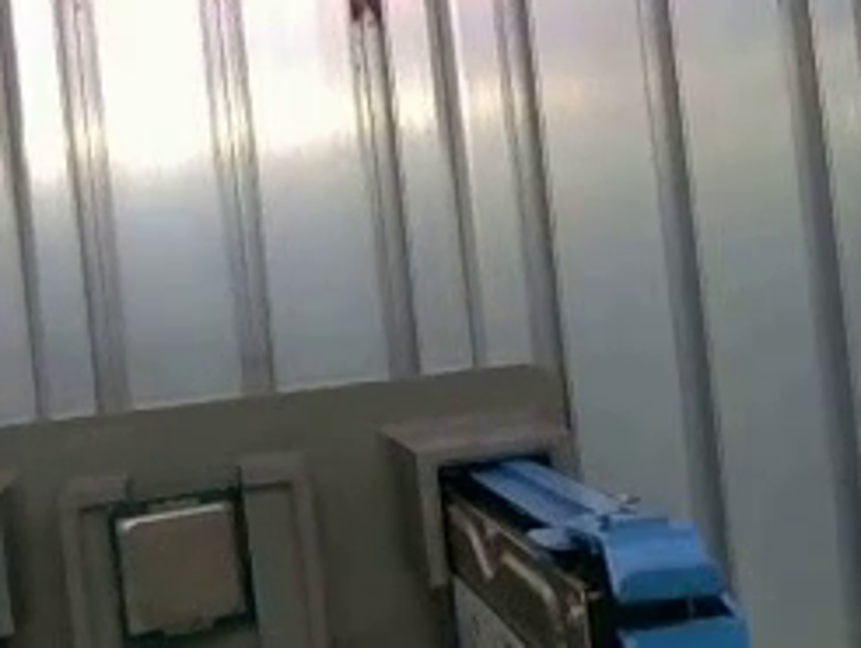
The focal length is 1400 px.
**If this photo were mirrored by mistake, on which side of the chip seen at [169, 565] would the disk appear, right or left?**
left

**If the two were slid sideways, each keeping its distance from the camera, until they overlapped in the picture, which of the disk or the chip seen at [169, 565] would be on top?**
the disk

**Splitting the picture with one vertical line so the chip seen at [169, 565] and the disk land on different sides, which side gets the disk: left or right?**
right

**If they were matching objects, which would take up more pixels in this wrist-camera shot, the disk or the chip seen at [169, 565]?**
the disk

